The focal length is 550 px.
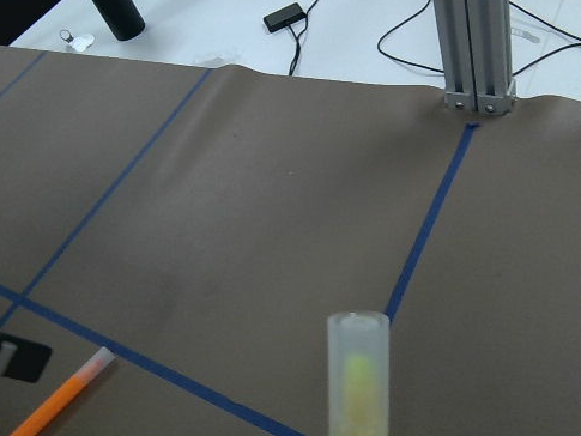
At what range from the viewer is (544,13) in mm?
800

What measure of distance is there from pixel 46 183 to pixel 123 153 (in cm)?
11.4

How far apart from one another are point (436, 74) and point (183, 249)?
458mm

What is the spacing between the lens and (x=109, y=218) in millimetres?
662

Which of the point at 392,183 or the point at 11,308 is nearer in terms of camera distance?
the point at 392,183

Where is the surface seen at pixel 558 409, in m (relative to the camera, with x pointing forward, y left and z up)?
(0.384, -0.187, -0.133)

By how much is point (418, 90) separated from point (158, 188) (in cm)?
32.7

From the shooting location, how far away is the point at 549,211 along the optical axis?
1.570ft

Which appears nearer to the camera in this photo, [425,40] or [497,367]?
[497,367]

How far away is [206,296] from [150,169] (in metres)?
0.223

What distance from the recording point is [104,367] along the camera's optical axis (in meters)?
0.533

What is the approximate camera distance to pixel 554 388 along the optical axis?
0.393 m

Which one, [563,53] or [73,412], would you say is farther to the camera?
[563,53]

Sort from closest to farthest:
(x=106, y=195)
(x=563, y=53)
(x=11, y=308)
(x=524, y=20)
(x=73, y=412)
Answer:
(x=73, y=412)
(x=11, y=308)
(x=106, y=195)
(x=563, y=53)
(x=524, y=20)

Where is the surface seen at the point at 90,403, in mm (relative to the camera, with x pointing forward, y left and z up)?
(515, 181, -167)

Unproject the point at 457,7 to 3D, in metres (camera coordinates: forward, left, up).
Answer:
(0.487, -0.151, 0.190)

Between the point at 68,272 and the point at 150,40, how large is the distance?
659 millimetres

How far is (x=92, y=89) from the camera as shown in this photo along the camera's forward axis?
2.823ft

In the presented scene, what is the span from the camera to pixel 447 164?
0.546 metres

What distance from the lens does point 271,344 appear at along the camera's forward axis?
49.0 cm

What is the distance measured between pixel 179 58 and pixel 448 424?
857 millimetres

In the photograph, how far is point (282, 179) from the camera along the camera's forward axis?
0.610 meters

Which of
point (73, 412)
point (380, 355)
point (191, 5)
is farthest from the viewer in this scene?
point (191, 5)
